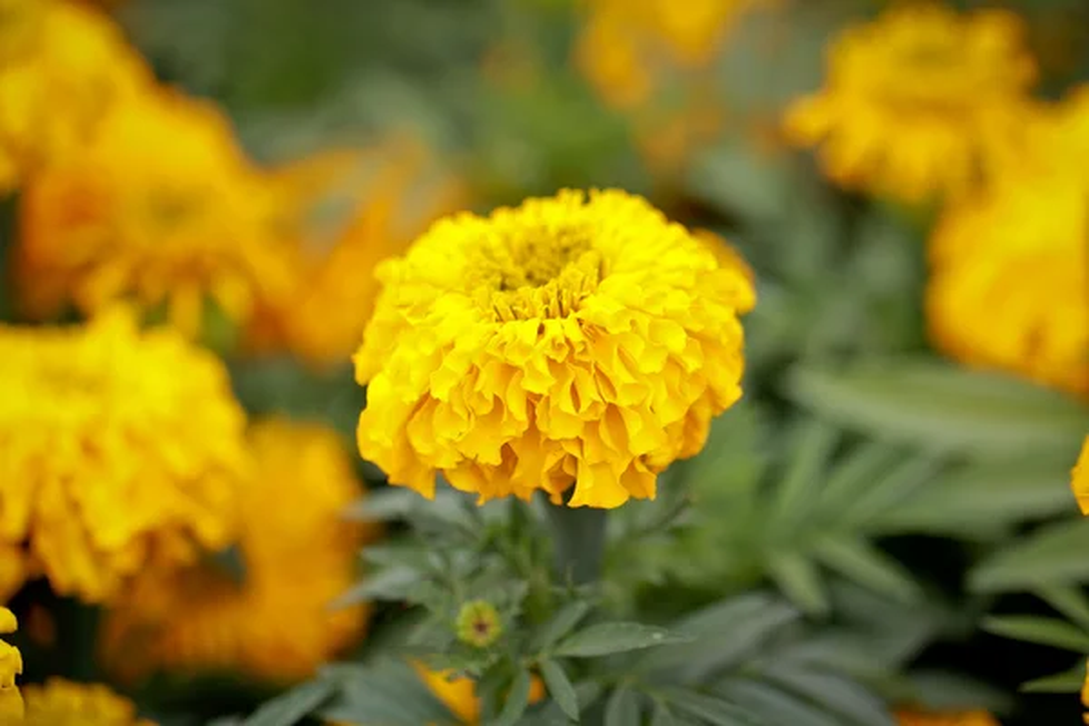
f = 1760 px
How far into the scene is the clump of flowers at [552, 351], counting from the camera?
roughly 33.9 cm
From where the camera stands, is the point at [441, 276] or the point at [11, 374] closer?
the point at [441, 276]
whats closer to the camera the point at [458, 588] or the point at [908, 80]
the point at [458, 588]
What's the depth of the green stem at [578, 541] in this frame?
roughly 37.7 cm
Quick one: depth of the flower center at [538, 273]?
roughly 36.1 cm
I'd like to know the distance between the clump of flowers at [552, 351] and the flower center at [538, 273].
roughly 2.7 cm
